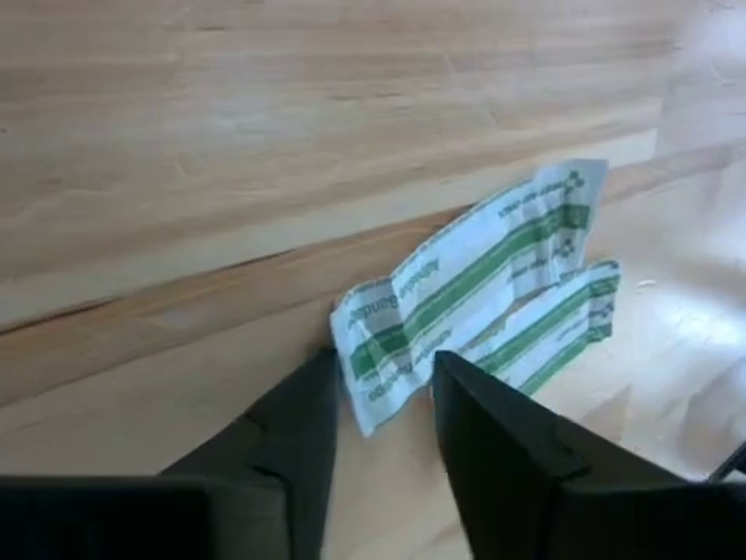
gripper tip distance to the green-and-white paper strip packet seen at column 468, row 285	3.1 centimetres.
